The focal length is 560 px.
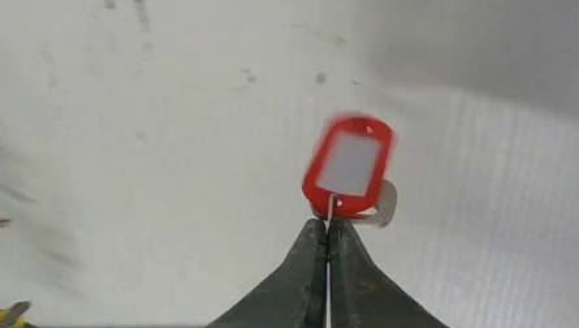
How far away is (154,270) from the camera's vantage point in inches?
12.00

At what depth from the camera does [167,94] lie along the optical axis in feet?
0.811

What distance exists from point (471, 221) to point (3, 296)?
0.333 meters

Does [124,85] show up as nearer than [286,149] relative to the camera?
No

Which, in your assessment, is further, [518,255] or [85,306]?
[85,306]

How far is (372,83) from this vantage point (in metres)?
0.197

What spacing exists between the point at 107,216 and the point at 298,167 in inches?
5.02

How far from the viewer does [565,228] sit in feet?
0.607

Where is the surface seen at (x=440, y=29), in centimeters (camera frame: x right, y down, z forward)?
(4.9, -4.3, 17.8)

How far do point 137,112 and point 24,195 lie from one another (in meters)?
0.118

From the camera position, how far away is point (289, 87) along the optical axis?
0.215 m

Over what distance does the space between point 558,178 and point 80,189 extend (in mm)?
236

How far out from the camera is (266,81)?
21.9 cm

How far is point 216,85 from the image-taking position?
0.762 ft

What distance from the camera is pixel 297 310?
0.281 ft

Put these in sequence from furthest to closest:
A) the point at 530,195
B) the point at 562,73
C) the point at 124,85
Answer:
the point at 124,85 → the point at 530,195 → the point at 562,73

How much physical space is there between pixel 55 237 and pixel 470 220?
24.4cm

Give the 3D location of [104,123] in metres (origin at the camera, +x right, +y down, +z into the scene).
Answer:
(-0.087, -0.019, 0.274)

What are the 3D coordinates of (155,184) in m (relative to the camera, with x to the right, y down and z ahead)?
(-0.063, 0.010, 0.275)

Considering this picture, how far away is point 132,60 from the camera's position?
0.248 m

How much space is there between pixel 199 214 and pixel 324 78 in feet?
0.329

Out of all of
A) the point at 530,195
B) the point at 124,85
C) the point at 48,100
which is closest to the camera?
the point at 530,195
